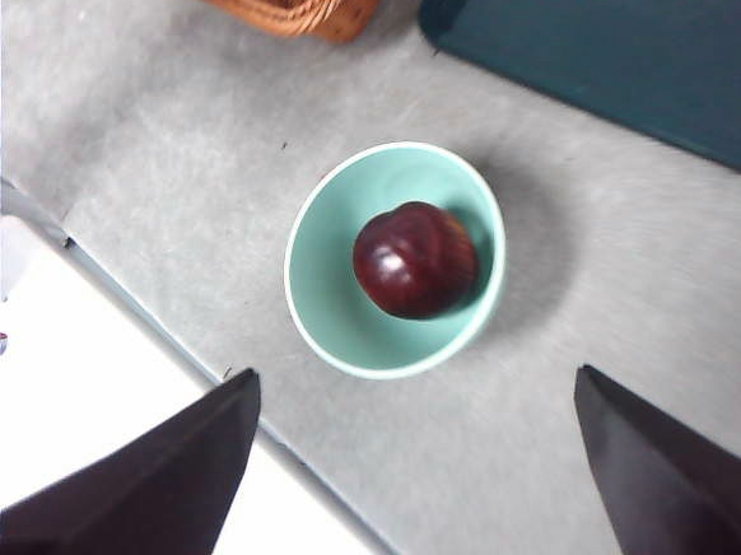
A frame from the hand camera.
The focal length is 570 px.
- distance camera to the green bowl at [318, 287]: 31 centimeters.
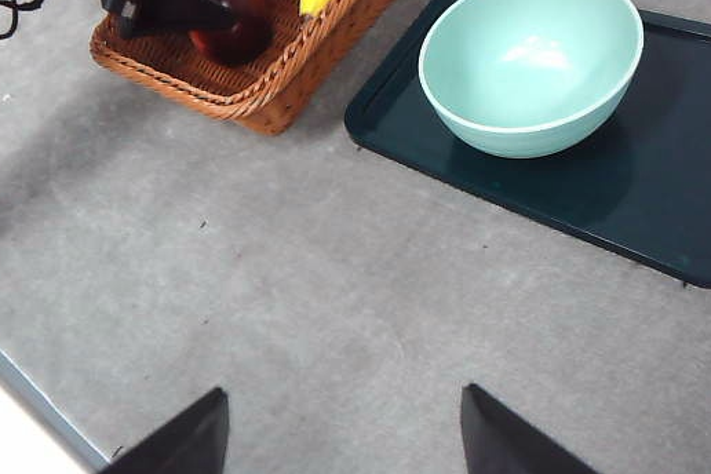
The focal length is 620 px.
- distance camera to the plum at [244, 33]: 47 centimeters.
